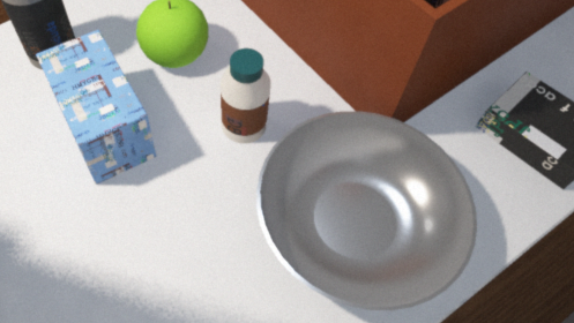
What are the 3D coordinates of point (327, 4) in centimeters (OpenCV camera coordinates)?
(3.8, -14.9, 51.9)

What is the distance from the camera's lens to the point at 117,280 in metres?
0.475

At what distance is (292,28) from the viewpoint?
592mm

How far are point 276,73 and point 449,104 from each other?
18.3cm

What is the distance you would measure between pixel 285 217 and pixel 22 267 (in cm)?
23.9

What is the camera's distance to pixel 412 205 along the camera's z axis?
531 millimetres

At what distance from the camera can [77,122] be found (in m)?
0.461

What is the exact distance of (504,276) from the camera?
138.7 centimetres

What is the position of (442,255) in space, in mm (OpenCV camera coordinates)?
(128, 77, 494)

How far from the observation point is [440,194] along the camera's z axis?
1.712 feet

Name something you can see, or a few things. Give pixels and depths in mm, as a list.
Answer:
- box (98,105): 471 mm
- bowl (366,210): 528 mm

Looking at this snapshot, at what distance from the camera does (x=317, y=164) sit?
53.9 cm

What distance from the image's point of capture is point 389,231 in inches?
20.49

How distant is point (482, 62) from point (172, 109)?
329 millimetres
